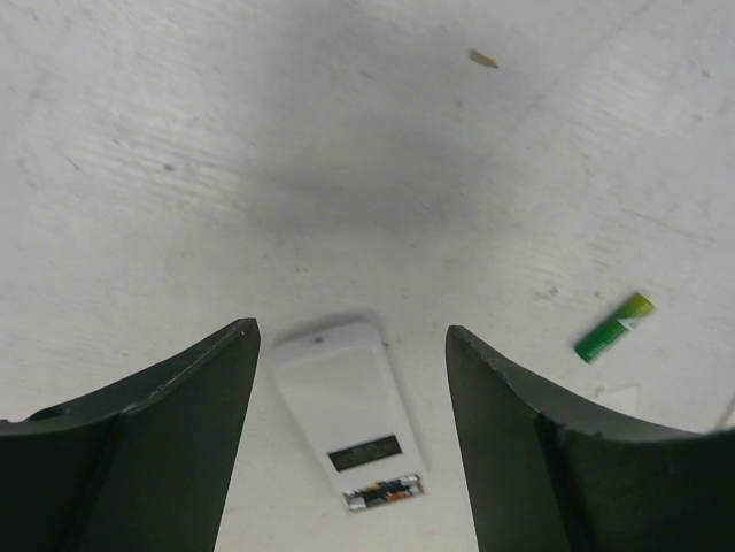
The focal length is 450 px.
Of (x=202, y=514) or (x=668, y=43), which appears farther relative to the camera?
(x=668, y=43)

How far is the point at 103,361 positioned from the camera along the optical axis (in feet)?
0.699

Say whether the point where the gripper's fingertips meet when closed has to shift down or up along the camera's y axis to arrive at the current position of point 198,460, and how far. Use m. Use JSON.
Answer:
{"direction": "down", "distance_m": 0.023}

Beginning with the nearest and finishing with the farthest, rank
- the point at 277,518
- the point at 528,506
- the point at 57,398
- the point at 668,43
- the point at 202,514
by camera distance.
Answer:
the point at 528,506
the point at 202,514
the point at 668,43
the point at 57,398
the point at 277,518

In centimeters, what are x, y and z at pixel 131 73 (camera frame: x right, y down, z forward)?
(-8.1, -7.2, 15.4)

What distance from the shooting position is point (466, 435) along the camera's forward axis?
11.8cm

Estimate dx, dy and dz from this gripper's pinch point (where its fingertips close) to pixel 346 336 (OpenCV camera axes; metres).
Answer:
(-0.004, 0.010, 0.070)

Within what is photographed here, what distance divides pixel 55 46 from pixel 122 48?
0.069ft

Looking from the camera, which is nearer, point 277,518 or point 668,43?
point 668,43

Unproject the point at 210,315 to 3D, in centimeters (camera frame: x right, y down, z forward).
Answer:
(-7.1, 1.6, 20.6)

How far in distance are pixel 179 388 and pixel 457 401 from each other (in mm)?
76

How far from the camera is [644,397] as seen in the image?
0.867 ft

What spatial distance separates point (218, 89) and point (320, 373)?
0.138 meters

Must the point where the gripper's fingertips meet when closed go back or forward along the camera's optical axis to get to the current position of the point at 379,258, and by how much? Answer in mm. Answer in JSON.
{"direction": "forward", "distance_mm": 51}

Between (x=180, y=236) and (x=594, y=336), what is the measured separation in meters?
0.207

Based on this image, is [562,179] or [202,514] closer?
[202,514]

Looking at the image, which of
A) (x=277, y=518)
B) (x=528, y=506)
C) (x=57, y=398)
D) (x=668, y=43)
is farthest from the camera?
(x=277, y=518)

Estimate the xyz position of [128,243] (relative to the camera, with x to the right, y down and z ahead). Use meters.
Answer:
(-0.098, -0.016, 0.185)

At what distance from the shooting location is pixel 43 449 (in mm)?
53

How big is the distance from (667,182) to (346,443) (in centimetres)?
20.7

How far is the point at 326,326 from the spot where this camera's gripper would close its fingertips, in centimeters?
6.8

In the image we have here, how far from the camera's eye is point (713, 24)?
0.543 ft

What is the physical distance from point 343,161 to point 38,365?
173 mm

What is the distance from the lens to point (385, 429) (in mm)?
255

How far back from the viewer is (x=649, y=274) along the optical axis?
22.0 centimetres

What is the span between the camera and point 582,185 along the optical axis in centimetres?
19.3

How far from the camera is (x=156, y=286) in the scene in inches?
7.72
